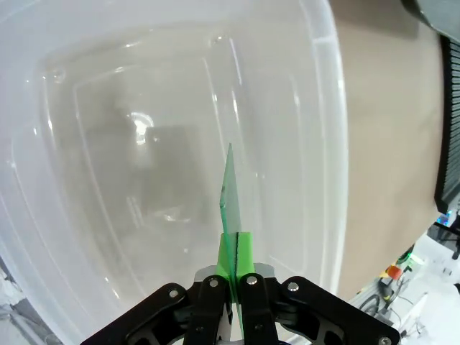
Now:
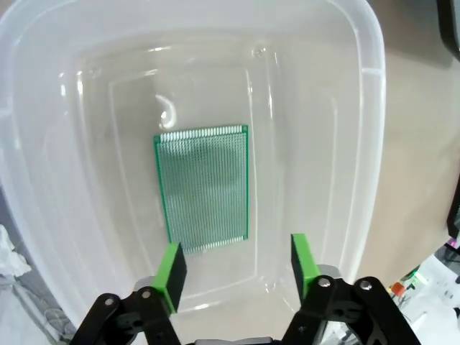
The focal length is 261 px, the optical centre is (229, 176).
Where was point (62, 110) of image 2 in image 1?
[31, 117]
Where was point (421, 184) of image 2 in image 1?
[402, 162]
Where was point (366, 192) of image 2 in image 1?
[337, 164]
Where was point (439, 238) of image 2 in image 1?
[429, 216]
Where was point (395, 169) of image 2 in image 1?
[372, 149]
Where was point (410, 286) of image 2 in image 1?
[407, 268]
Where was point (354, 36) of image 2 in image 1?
[302, 9]
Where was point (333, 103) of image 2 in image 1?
[292, 80]
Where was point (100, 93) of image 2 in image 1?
[65, 97]
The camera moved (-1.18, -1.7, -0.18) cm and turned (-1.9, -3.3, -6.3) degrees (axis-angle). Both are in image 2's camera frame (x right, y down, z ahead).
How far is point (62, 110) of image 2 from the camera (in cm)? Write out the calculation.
Same point in image 1: (31, 117)
Lens distortion: too large to triangulate
Estimated depth: about 16.6 cm
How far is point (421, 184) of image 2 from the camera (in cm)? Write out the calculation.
Same point in image 1: (402, 162)
Lens distortion: too large to triangulate
Estimated depth: about 37.2 cm
